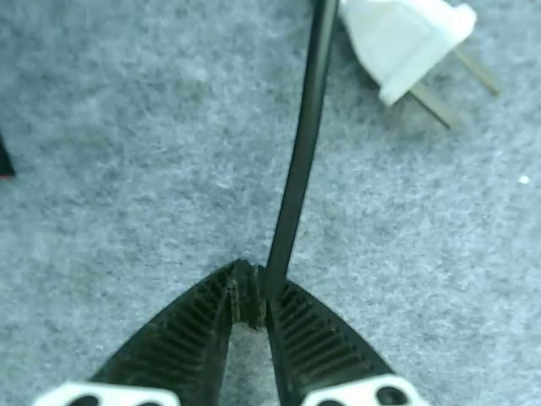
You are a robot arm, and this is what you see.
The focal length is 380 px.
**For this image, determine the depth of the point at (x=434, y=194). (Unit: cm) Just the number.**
10.9

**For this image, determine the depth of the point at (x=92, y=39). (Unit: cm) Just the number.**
9.5

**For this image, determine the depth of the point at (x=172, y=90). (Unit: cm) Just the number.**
9.9

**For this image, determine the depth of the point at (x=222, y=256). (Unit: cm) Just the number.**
11.5

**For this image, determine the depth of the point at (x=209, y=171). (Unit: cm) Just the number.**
10.7

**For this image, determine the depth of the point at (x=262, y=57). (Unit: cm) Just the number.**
9.7

